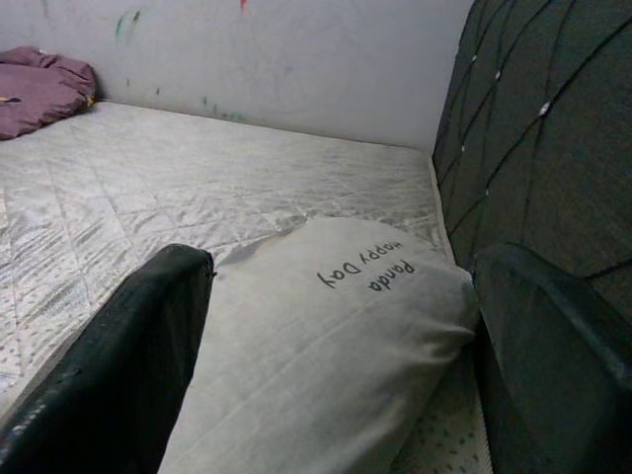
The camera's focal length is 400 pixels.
For this image, is the camera closer to the point at (x=531, y=366) or not, when compared with the point at (x=611, y=233)? True or false?
True
What is the distance between the camera and the point at (x=89, y=127), in cm?
Close to 127.4 cm.
depth of the point at (x=554, y=71)
(in cm)
About 50.8 cm.
does the point at (x=280, y=318) exceed 20 cm in distance from the camera
True or false?
True
Of the two, the point at (x=459, y=321) and the point at (x=365, y=453), which is closest to the camera?
That would be the point at (x=365, y=453).
Distance between the point at (x=554, y=71) and the point at (x=365, y=453) please
(in cm)
It comes to 49.7 cm.
